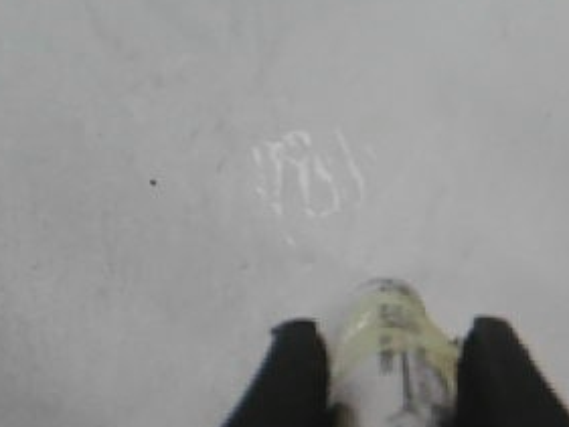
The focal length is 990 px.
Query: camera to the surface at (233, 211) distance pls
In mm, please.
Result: About 232 millimeters from the camera.
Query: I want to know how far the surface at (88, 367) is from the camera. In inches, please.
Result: 9.5 inches or so.
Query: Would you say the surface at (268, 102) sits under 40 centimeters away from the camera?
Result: yes
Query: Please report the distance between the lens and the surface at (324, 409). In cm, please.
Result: Roughly 9.6 centimeters.
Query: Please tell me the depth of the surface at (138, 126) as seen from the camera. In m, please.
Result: Approximately 0.250 meters.
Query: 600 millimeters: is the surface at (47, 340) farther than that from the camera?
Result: no
